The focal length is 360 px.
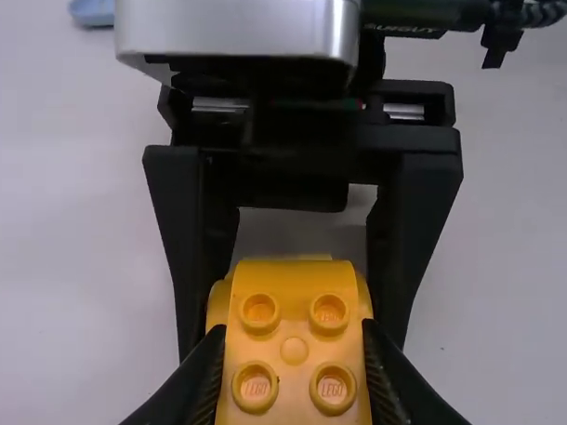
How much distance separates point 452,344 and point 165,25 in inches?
5.50

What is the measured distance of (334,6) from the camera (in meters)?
0.065

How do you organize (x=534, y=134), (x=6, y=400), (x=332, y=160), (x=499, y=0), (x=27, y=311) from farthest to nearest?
(x=534, y=134) → (x=27, y=311) → (x=6, y=400) → (x=332, y=160) → (x=499, y=0)

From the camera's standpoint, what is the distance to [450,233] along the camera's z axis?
169 mm

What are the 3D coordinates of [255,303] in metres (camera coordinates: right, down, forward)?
(-0.007, 0.023, 0.091)

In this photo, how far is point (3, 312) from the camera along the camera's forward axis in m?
0.154

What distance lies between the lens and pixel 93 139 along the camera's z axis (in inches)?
8.91

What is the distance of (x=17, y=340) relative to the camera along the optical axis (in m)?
0.146

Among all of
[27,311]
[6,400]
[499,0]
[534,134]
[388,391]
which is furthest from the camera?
[534,134]

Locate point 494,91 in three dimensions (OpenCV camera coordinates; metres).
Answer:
(0.143, -0.082, 0.241)

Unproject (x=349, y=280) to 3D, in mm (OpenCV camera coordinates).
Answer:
(18, 18, 96)

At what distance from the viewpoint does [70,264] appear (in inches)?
6.63

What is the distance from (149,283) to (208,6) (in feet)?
0.412

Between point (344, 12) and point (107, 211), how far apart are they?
0.534 feet

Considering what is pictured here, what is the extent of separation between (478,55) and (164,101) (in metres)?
0.262

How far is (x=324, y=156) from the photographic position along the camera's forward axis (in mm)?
109

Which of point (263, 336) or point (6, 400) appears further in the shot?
point (6, 400)

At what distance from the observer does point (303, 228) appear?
17.6cm

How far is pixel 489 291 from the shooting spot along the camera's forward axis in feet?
0.492

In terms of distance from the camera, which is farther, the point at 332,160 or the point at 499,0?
the point at 332,160

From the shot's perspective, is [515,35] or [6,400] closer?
[515,35]

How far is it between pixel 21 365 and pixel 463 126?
0.250 m

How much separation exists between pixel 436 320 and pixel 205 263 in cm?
9.3
